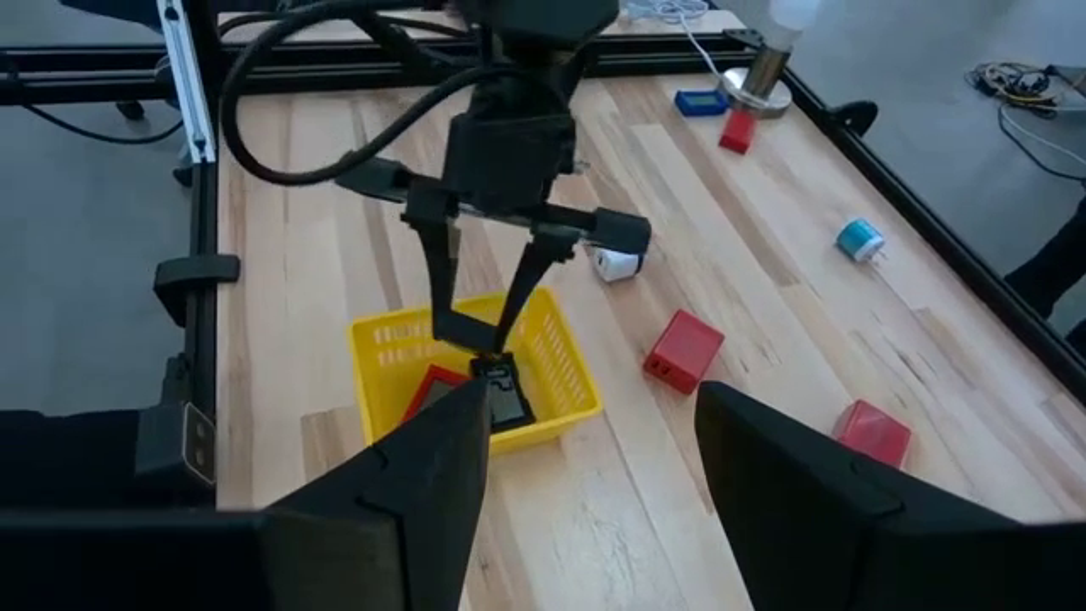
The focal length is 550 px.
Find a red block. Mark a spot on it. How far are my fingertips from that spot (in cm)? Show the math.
Where the fingertips would meet: at (598, 403), depth ≈ 10.9 cm
Red block: at (688, 345), depth ≈ 44.7 cm
Ahead = object depth − fingertip depth = 44.7 − 10.9 = 33.8 cm
Right of the fingertips ≈ 10.6 cm
Down from the fingertips ≈ 1.0 cm
Straight-line distance = √(ahead² + right² + down²) = √(33.8² + 10.6² + 1.0²) = 35.4 cm
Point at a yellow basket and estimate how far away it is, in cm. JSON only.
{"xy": [397, 350], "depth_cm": 41.2}
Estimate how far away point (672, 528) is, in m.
0.382
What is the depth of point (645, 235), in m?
0.306
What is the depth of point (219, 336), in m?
0.422
